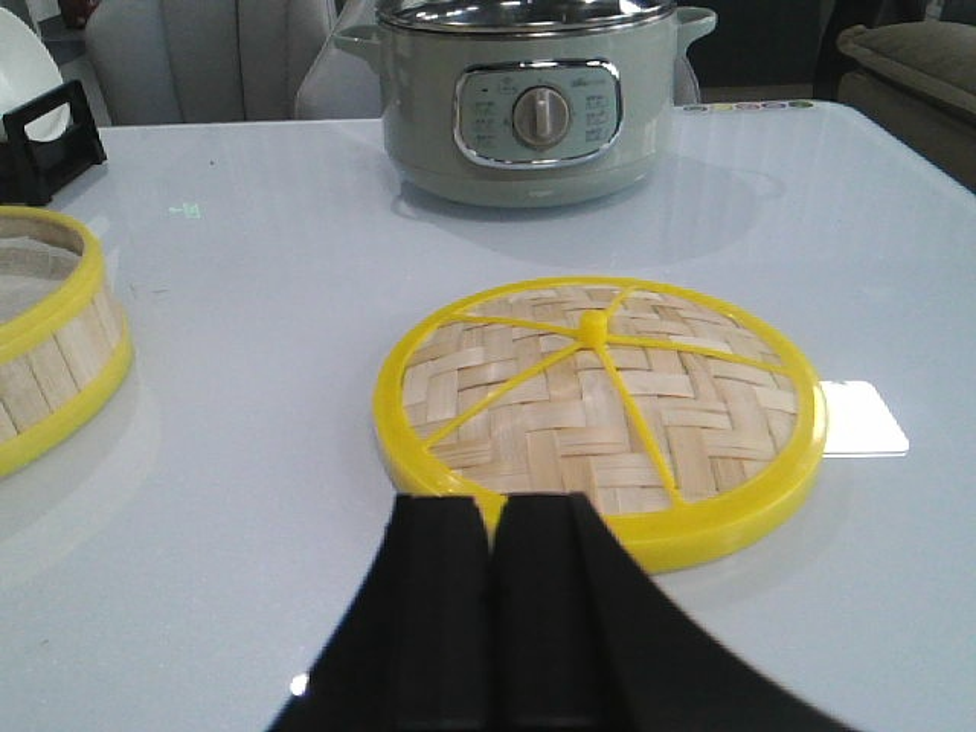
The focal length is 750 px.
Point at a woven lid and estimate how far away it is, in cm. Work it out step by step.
Position in the image: (601, 397)
Opposite edges: (393, 352), (815, 473)
Span in pixels = √((815 − 393)² + (473 − 352)²) = 439 px
True span ≈ 21.6 cm
Depth = focal length × true span / span in pixels = 750 × 21.6 / 439 = 36.9 cm
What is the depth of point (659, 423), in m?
0.334
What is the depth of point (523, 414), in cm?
34.5
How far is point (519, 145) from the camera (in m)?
0.550
